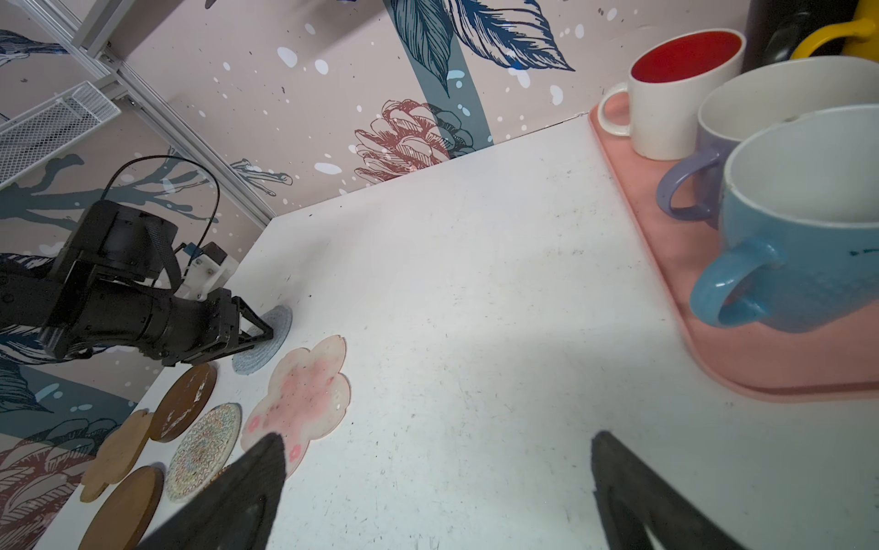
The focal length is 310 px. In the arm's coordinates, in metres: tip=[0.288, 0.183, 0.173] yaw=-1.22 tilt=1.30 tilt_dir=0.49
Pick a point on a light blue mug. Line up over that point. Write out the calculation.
Light blue mug: pixel (792, 276)
Going straight down, the gripper lands at: (550, 529)
Offset right in the picture ≈ 0.158 m
Offset up in the picture ≈ 0.075 m
Picture right, in the arm's axes = (cos(yaw), sin(yaw)) = (cos(-1.22), sin(-1.22)) = (0.344, -0.939)
Picture up, in the arm's axes = (-sin(yaw), cos(yaw)) = (0.939, 0.344)
Move = offset right * picture right + offset up * picture up = 0.158 * (0.344, -0.939) + 0.075 * (0.939, 0.344) = (0.125, -0.123) m
Target = tip + move = (0.288, 0.183) + (0.125, -0.123) = (0.413, 0.060) m
Length of the move = sqrt(0.125^2 + (-0.123)^2) = 0.175 m
Already lined up (within 0.02 m)? 0.175 >= 0.02, so no
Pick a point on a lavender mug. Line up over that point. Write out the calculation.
Lavender mug: pixel (767, 96)
Going straight down, the gripper lands at: (550, 529)
Offset right in the picture ≈ 0.231 m
Offset up in the picture ≈ 0.209 m
Picture right, in the arm's axes = (cos(yaw), sin(yaw)) = (cos(-1.22), sin(-1.22)) = (0.344, -0.939)
Picture up, in the arm's axes = (-sin(yaw), cos(yaw)) = (0.939, 0.344)
Move = offset right * picture right + offset up * picture up = 0.231 * (0.344, -0.939) + 0.209 * (0.939, 0.344) = (0.276, -0.145) m
Target = tip + move = (0.288, 0.183) + (0.276, -0.145) = (0.564, 0.038) m
Length of the move = sqrt(0.276^2 + (-0.145)^2) = 0.312 m
Already lined up (within 0.02 m)? 0.312 >= 0.02, so no
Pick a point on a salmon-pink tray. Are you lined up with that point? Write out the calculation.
Salmon-pink tray: pixel (773, 365)
Going straight down, the gripper lands at: (550, 529)
Offset right in the picture ≈ 0.156 m
Offset up in the picture ≈ 0.063 m
Picture right, in the arm's axes = (cos(yaw), sin(yaw)) = (cos(-1.22), sin(-1.22)) = (0.344, -0.939)
Picture up, in the arm's axes = (-sin(yaw), cos(yaw)) = (0.939, 0.344)
Move = offset right * picture right + offset up * picture up = 0.156 * (0.344, -0.939) + 0.063 * (0.939, 0.344) = (0.113, -0.125) m
Target = tip + move = (0.288, 0.183) + (0.113, -0.125) = (0.401, 0.058) m
Length of the move = sqrt(0.113^2 + (-0.125)^2) = 0.169 m
Lined up (within 0.02 m)? 0.169 >= 0.02, so no
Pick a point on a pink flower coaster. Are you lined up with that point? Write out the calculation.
Pink flower coaster: pixel (303, 405)
Going straight down, the gripper lands at: (550, 529)
Offset right in the picture ≈ -0.247 m
Offset up in the picture ≈ 0.120 m
Picture right, in the arm's axes = (cos(yaw), sin(yaw)) = (cos(-1.22), sin(-1.22)) = (0.344, -0.939)
Picture up, in the arm's axes = (-sin(yaw), cos(yaw)) = (0.939, 0.344)
Move = offset right * picture right + offset up * picture up = -0.247 * (0.344, -0.939) + 0.120 * (0.939, 0.344) = (0.028, 0.273) m
Target = tip + move = (0.288, 0.183) + (0.028, 0.273) = (0.316, 0.456) m
Length of the move = sqrt(0.028^2 + 0.273^2) = 0.274 m
Lined up (within 0.02 m)? 0.274 >= 0.02, so no
